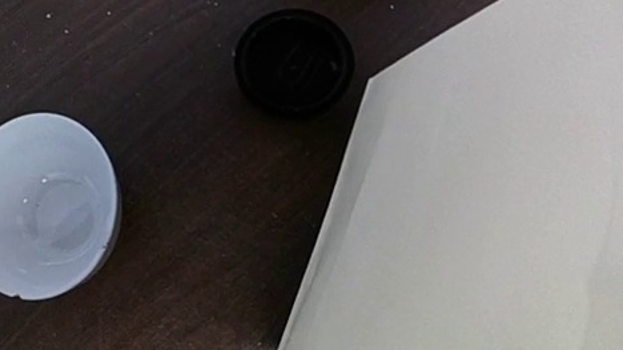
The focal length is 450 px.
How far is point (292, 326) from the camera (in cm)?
28.1
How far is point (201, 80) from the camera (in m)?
0.34
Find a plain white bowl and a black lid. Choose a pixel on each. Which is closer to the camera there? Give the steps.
Plain white bowl: at (37, 201), depth ~ 27.0 cm
Black lid: at (292, 55), depth ~ 34.2 cm
Comparison: 27.0 < 34.2
Answer: plain white bowl
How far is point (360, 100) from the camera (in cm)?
34.9
